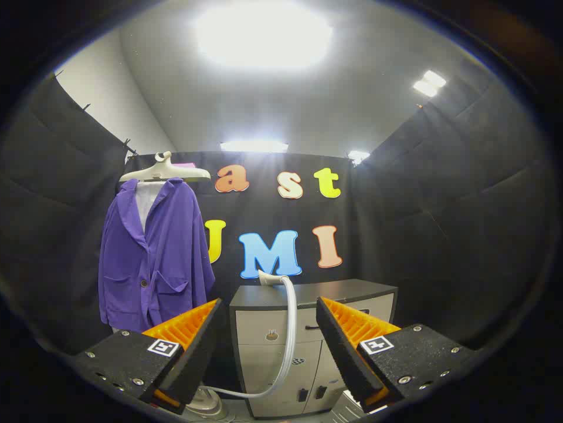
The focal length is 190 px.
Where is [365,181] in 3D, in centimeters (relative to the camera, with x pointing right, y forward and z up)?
(56.8, 119.9, 23.2)

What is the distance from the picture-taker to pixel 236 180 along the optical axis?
1278 mm

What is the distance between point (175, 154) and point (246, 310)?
1357 mm

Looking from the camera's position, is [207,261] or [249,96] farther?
[249,96]

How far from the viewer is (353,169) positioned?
1.352 m

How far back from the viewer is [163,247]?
0.469 meters

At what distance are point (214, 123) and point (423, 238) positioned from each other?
128.73 inches

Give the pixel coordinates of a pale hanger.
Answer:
(163, 171)

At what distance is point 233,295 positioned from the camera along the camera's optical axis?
96.1 centimetres

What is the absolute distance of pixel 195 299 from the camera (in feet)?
1.486

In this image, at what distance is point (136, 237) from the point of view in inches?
17.28

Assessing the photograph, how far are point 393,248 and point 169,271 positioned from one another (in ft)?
3.356

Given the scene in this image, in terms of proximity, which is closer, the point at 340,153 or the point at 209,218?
the point at 209,218

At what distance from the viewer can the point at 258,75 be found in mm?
1828

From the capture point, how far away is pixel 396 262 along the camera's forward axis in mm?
854

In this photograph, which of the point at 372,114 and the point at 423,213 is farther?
the point at 372,114

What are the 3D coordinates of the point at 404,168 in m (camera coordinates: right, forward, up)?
(0.641, 0.832, 0.259)

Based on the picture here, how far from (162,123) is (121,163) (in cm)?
210.8
